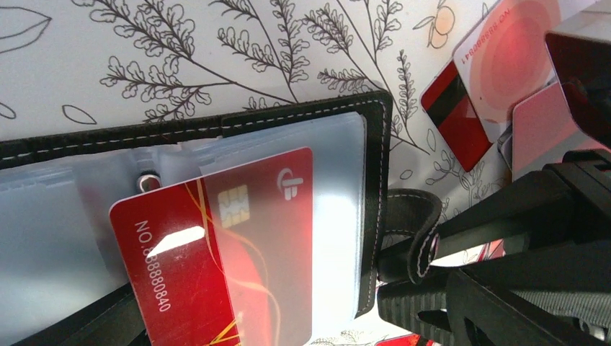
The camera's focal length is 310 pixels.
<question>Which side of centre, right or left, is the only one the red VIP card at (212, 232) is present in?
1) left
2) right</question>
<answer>1) left</answer>
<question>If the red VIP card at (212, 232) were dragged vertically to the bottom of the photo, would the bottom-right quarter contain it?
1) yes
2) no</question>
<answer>2) no</answer>
